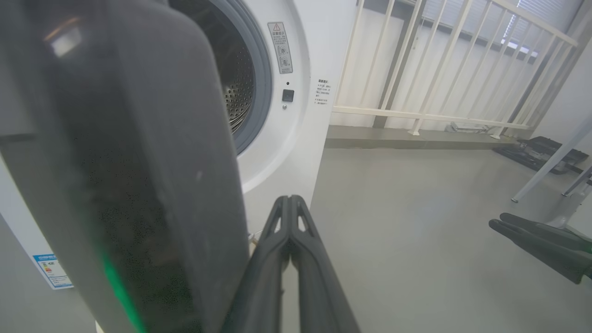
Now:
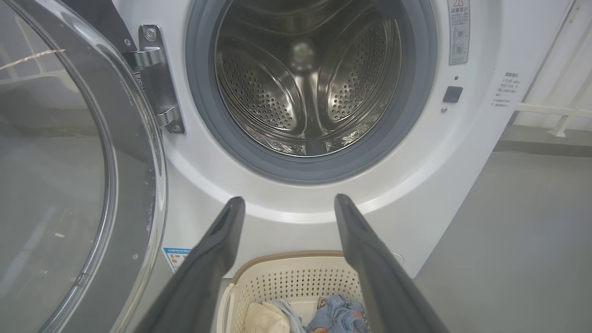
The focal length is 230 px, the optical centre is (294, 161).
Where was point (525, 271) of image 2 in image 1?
[382, 232]
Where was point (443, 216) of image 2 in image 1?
[304, 191]
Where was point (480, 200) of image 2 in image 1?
[355, 185]
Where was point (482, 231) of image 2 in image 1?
[353, 207]
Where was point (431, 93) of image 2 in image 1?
[273, 94]
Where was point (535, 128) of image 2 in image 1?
[397, 128]
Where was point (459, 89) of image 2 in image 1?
[292, 91]
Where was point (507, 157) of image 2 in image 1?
[377, 151]
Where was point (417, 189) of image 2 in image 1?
[278, 171]
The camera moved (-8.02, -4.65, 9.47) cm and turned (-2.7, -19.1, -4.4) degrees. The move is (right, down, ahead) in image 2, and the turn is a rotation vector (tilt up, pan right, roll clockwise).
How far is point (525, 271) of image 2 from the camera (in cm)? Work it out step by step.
In image 1: (382, 232)
Lens distortion: too large to triangulate
Estimated depth ~ 57.8 cm
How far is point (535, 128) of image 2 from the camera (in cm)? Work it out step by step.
In image 1: (397, 128)
Lens distortion: too large to triangulate
Estimated depth ~ 125.8 cm
